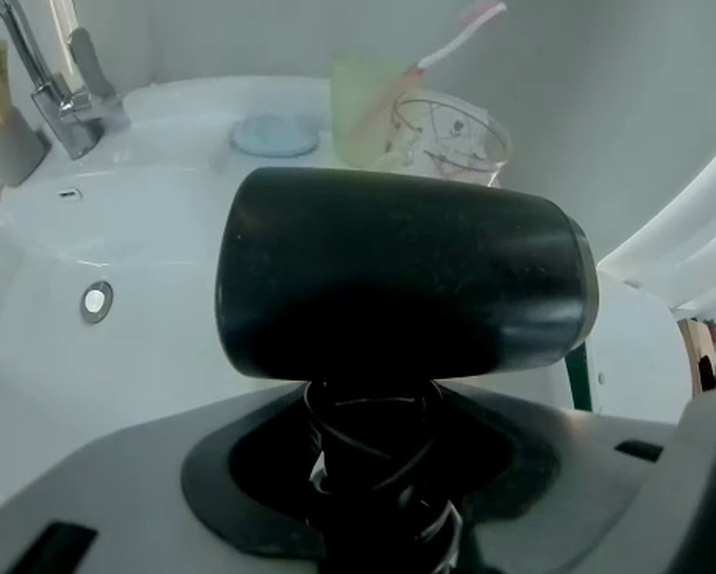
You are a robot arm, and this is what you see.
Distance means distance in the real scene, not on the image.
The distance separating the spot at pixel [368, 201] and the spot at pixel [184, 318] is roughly 21.7 cm.
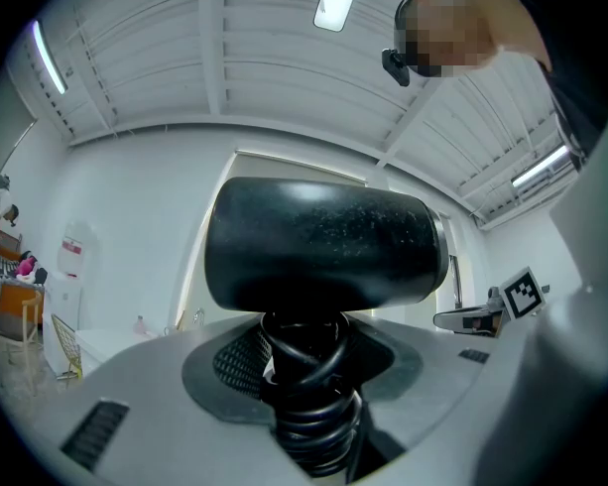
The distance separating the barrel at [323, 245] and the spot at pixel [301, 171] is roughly 177.2 cm.
